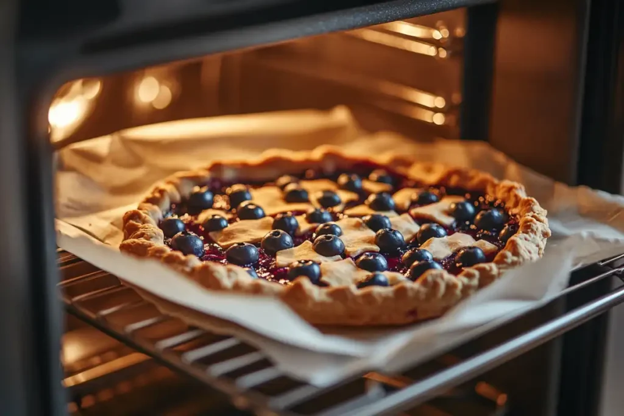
From end to end, how long is the golden brown crust located at (344, 299)? A rough figure will do. Reply in plain English. Somewhere around 24 cm.
How far away does the golden brown crust located at (344, 299) sit from the point where this was shot? A rough figure will do. Reply in plain English. The depth is 76 cm.
